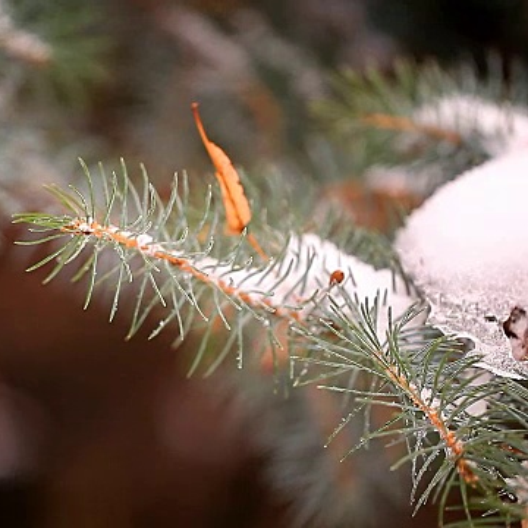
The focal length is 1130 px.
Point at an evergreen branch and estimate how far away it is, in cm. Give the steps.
Location: (197, 263)
Edge pixels: (15, 219), (399, 307)
Size in pixels = √((399 - 15)² + (307 - 219)²) = 394 px
Real size ≈ 10.5 cm
Depth = focal length × real size / size in pixels = 1130 × 10.5 / 394 = 30.1 cm
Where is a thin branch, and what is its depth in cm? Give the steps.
Location: (179, 264)
Edge pixels: (74, 220), (299, 317)
Size in pixels = √((299 - 74)² + (317 - 220)²) = 245 px
Real size ≈ 6.2 cm
Depth = focal length × real size / size in pixels = 1130 × 6.2 / 245 = 28.6 cm
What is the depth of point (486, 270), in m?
0.30
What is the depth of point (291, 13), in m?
0.52
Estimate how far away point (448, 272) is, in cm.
31.0
